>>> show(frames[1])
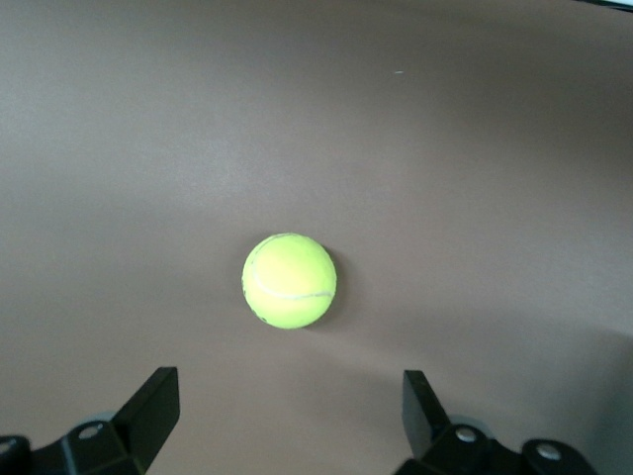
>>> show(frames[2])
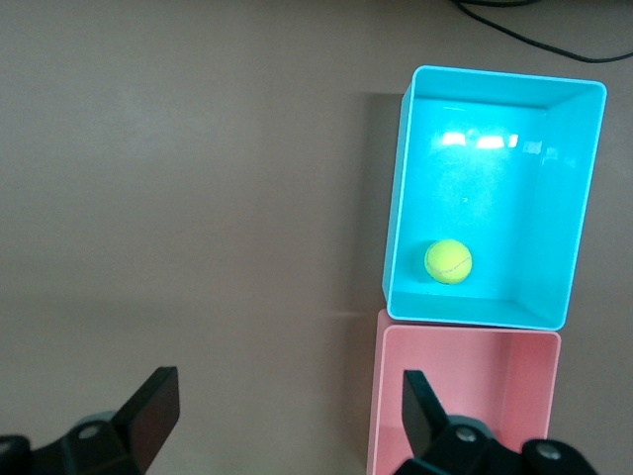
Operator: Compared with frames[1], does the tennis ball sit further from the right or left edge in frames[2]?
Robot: left
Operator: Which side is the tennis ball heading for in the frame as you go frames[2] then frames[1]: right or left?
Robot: left
